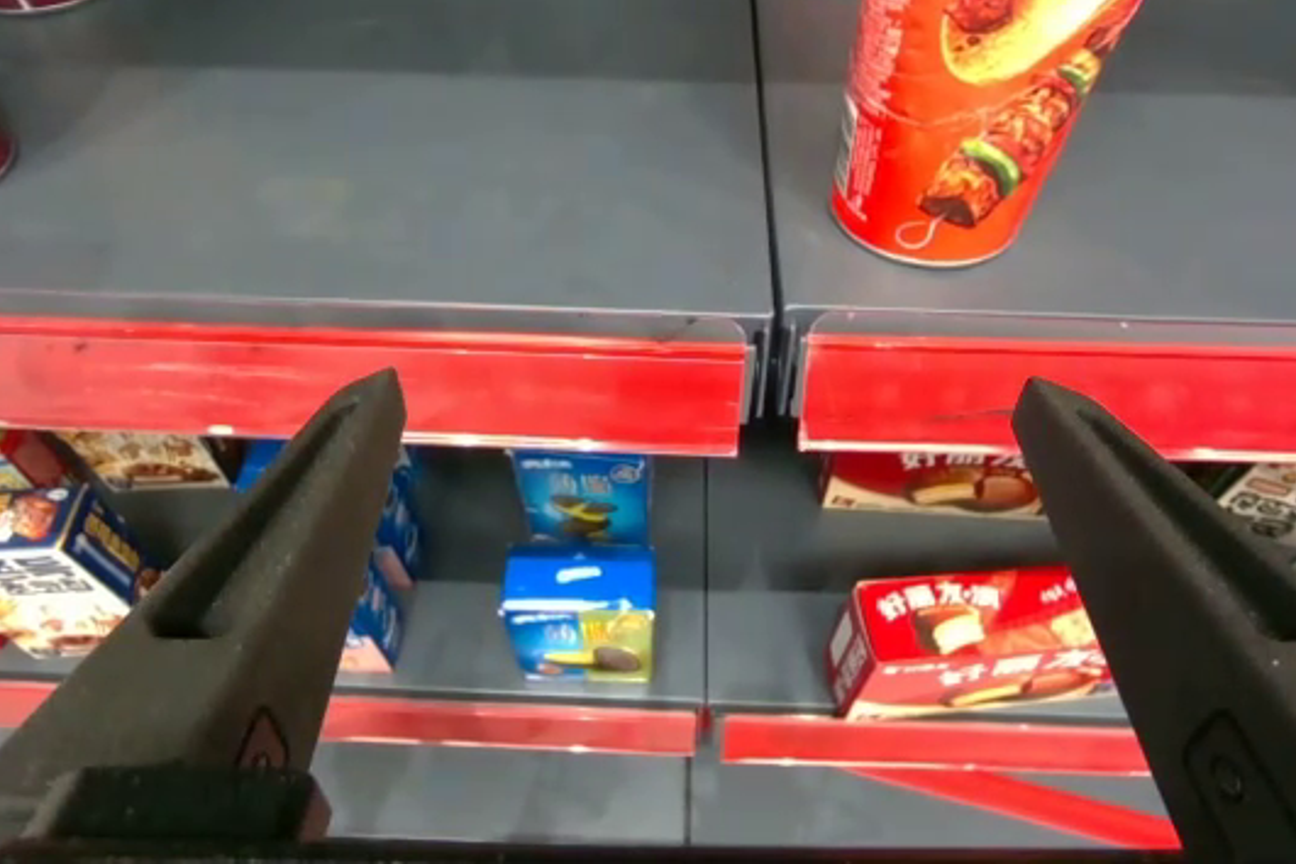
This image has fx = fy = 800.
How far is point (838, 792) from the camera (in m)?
0.833
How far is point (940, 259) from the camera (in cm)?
27.1
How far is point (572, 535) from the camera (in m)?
0.600
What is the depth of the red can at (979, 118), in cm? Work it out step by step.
Actual span ≈ 6.7 cm
Opposite edges: (845, 100), (1068, 130)
Span in pixels = √((1068 − 845)² + (130 − 100)²) = 225 px
Depth = focal length × actual span / span in pixels = 800 × 6.7 / 225 = 23.8 cm
